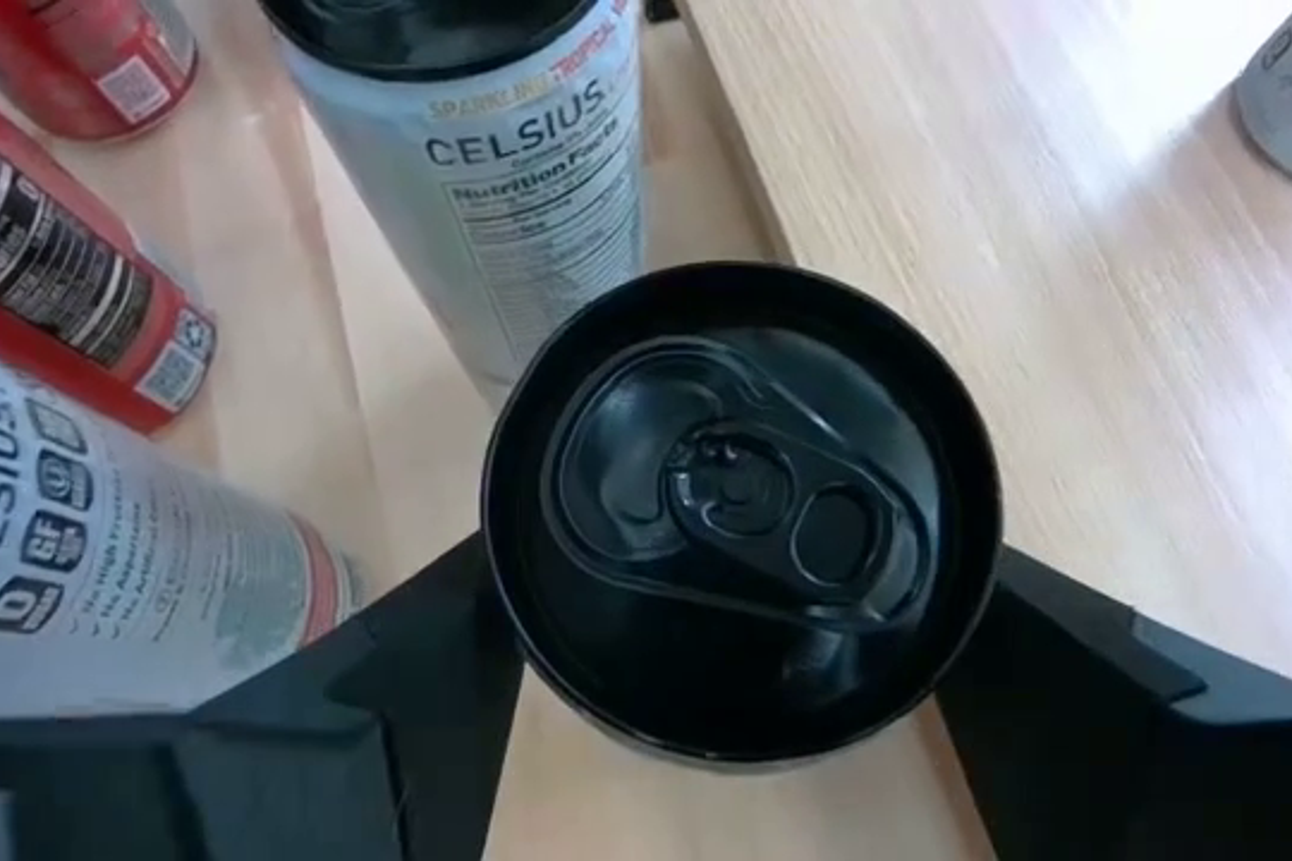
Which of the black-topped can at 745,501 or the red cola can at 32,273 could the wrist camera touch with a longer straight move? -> the red cola can
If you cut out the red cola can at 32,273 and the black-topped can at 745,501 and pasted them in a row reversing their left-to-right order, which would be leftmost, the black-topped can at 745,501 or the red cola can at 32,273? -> the black-topped can
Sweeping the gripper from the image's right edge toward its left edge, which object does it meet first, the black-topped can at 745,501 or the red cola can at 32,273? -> the black-topped can
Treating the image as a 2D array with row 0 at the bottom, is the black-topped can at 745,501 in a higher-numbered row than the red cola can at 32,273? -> no
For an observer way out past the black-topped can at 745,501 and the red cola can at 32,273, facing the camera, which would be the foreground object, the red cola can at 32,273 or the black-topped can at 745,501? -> the red cola can
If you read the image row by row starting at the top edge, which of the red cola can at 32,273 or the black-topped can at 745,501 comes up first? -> the red cola can
